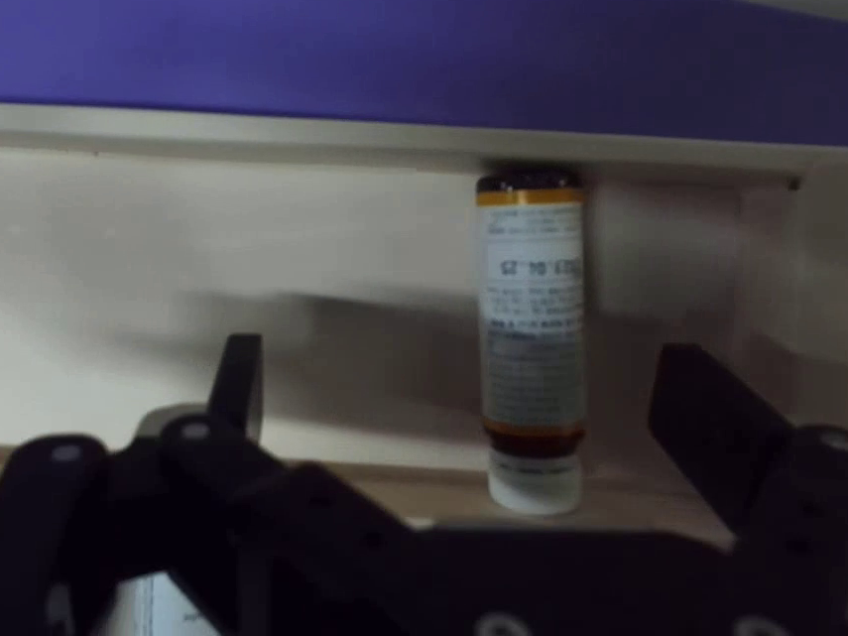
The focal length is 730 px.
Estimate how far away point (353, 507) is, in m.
0.09
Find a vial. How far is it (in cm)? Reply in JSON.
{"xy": [531, 200], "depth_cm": 16.3}
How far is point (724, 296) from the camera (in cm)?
18.6
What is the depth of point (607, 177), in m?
0.18
